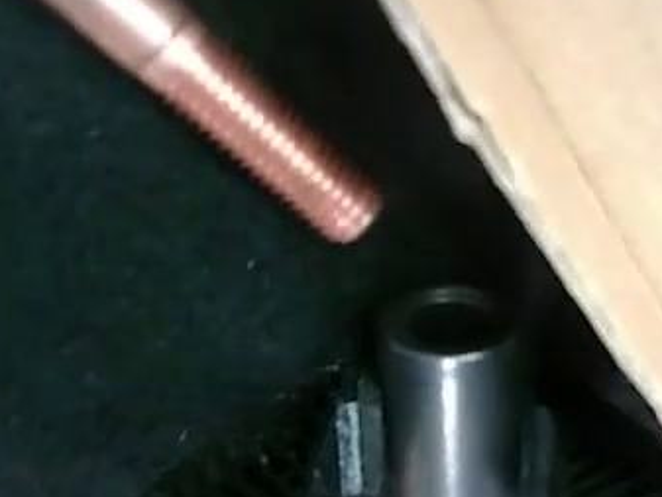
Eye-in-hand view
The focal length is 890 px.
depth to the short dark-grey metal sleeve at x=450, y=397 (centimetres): 11.0
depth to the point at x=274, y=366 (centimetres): 12.8
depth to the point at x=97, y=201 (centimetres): 12.0
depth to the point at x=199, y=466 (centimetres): 10.4
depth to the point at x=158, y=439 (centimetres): 13.6
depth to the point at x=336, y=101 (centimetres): 11.1
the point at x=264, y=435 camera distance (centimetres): 10.9
